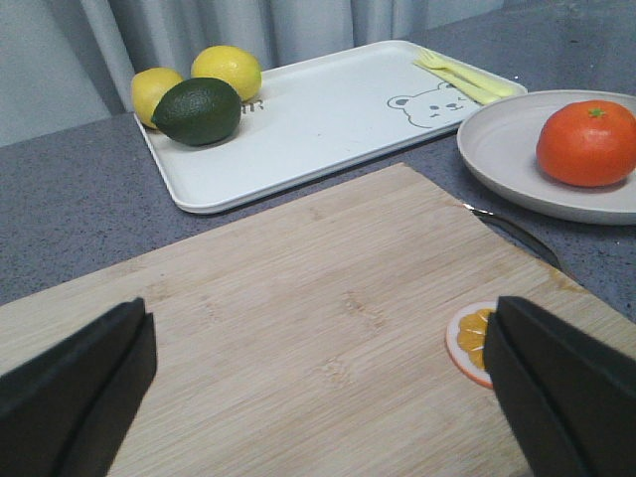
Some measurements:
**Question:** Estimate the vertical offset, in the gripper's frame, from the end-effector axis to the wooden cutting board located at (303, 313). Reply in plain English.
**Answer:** Move the gripper 8.2 centimetres down.

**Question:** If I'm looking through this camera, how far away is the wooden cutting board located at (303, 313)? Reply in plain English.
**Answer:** 28.8 centimetres from the camera.

